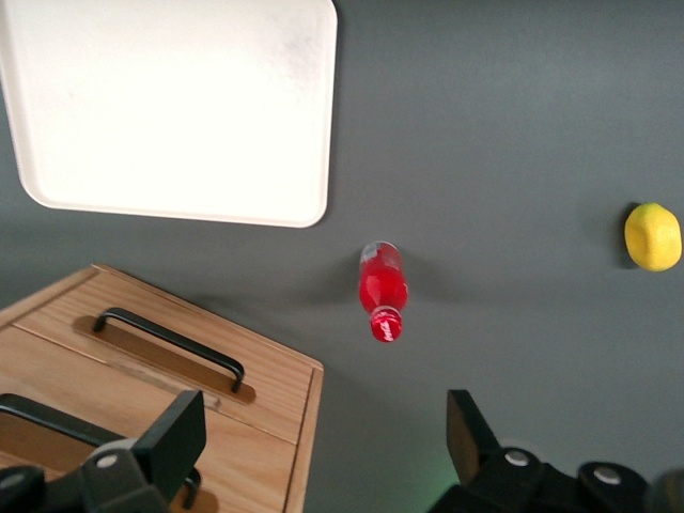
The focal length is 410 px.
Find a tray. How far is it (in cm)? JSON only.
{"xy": [171, 106], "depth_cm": 47.9}
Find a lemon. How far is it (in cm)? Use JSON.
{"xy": [652, 235], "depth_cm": 47.1}
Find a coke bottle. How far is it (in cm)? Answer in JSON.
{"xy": [383, 288], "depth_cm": 41.1}
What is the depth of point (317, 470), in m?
0.65
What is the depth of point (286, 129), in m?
0.48
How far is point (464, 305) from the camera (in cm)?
55.4
